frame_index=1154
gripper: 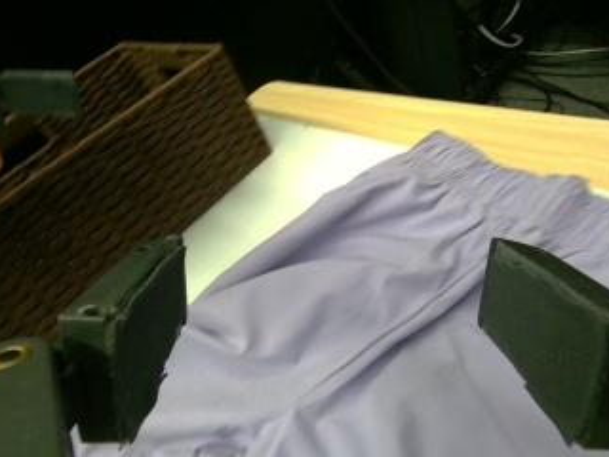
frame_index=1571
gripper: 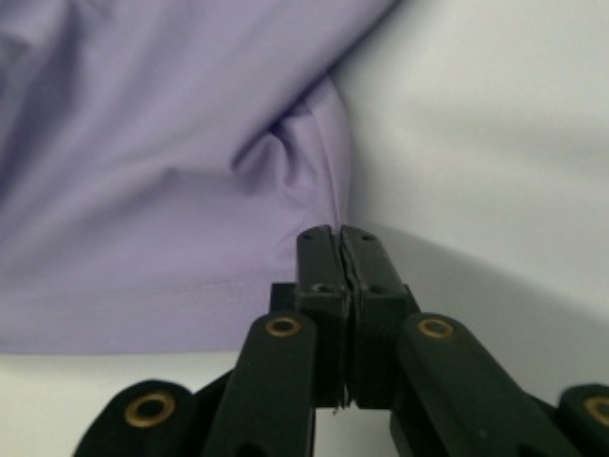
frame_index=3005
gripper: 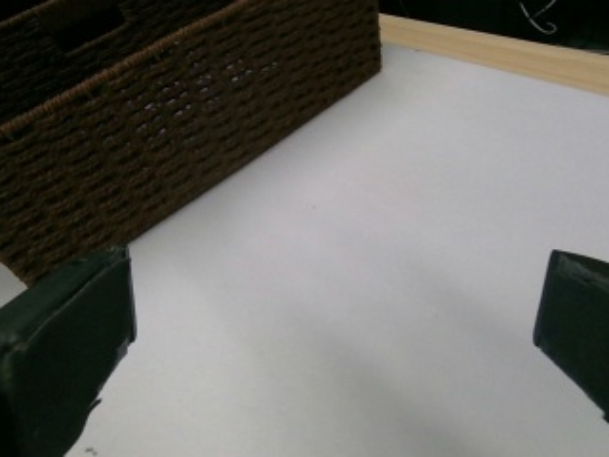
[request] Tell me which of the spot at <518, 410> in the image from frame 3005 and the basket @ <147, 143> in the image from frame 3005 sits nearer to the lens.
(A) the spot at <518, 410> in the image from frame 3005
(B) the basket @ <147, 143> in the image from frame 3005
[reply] (A) the spot at <518, 410> in the image from frame 3005
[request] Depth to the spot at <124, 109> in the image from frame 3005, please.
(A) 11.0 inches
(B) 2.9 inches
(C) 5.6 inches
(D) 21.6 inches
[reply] (A) 11.0 inches
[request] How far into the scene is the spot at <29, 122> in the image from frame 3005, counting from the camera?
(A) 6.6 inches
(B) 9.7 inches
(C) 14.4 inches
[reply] (B) 9.7 inches
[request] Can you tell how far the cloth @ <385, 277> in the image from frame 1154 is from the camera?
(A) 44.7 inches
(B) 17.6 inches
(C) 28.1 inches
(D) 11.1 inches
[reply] (D) 11.1 inches
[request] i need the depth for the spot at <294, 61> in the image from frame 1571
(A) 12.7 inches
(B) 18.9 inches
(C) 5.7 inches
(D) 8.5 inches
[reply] (C) 5.7 inches
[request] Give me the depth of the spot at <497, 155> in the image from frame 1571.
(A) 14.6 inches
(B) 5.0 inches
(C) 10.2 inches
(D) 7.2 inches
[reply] (B) 5.0 inches
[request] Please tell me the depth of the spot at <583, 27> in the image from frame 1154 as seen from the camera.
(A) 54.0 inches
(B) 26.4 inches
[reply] (A) 54.0 inches
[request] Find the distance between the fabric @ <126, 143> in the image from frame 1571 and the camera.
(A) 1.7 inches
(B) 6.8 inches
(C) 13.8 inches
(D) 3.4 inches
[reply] (B) 6.8 inches
